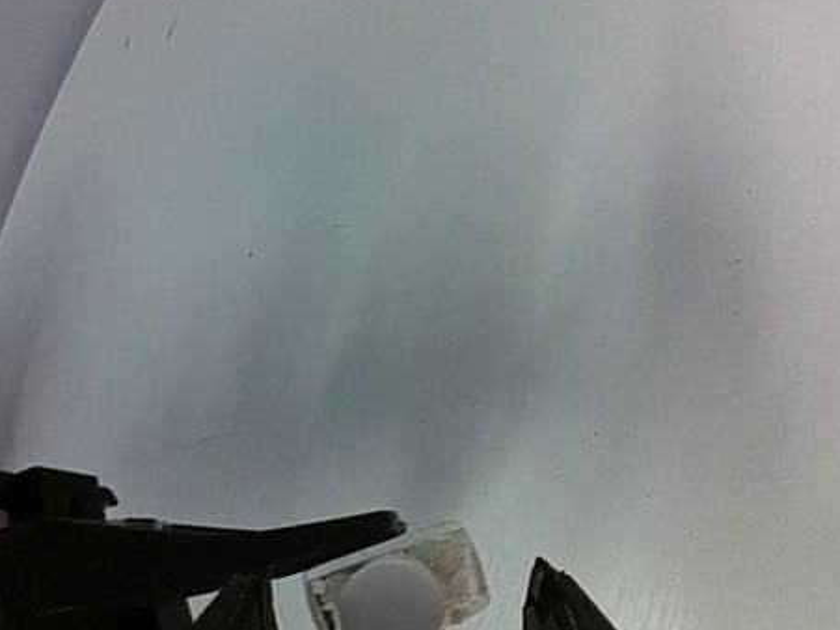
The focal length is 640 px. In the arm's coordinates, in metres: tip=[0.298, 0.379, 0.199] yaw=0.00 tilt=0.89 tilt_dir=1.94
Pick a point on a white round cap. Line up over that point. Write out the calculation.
White round cap: pixel (388, 606)
Where the gripper would land: (476, 574)
Error right in the picture ~ -0.012 m
Error up in the picture ~ -0.004 m
Picture right, in the arm's axes = (cos(yaw), sin(yaw)) = (cos(0.00), sin(0.00)) = (1.000, 0.000)
Picture up, in the arm's axes = (-sin(yaw), cos(yaw)) = (0.000, 1.000)
Move = error right * picture right + error up * picture up = -0.012 * (1.000, 0.000) + (-0.004) * (0.000, 1.000) = (-0.012, -0.004) m
New position = tip + move = (0.298, 0.379) + (-0.012, -0.004) = (0.286, 0.375) m
Length of the move = sqrt((-0.012)**2 + (-0.004)**2) = 0.013 m
Already lined up (within 0.02 m)? 0.013 < 0.02, so yes
